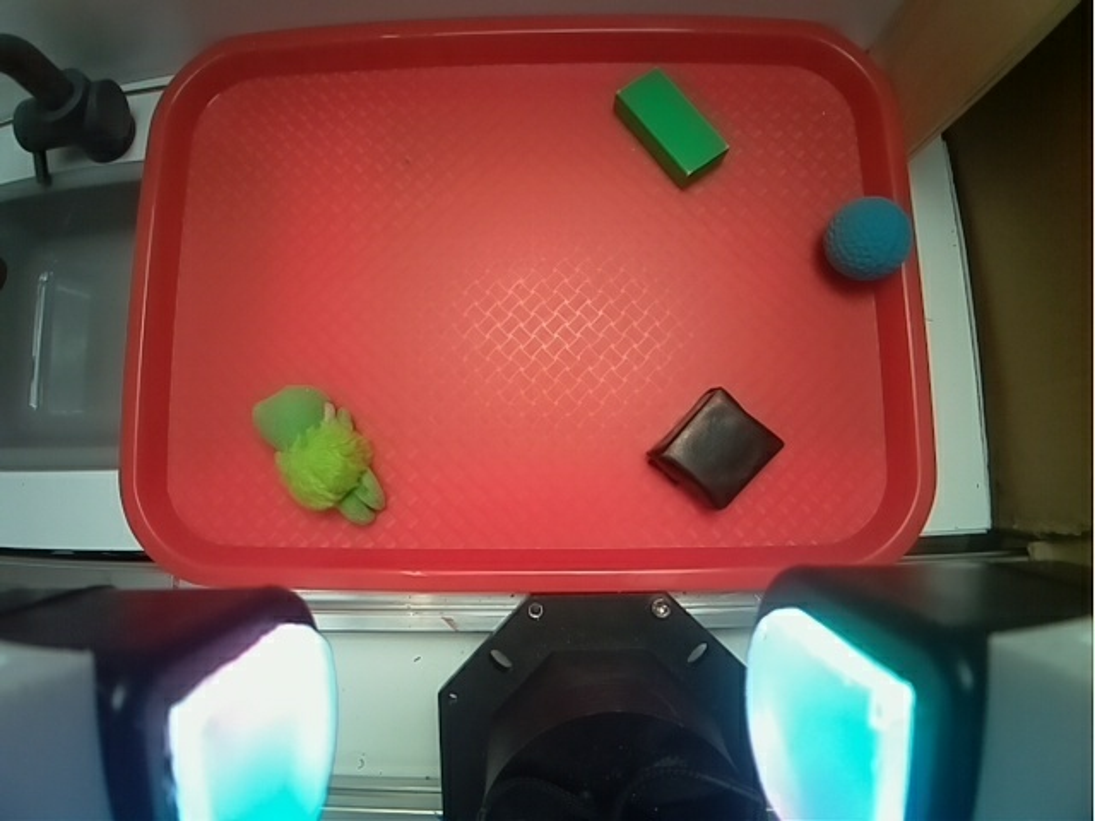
Input: What depth would a depth sensor at the camera report for the small bumpy blue ball at pixel 868,238?
Output: 0.278 metres
Input: Before I do anything, I need to know how wide the small bumpy blue ball at pixel 868,238 is.
Output: 0.042 metres
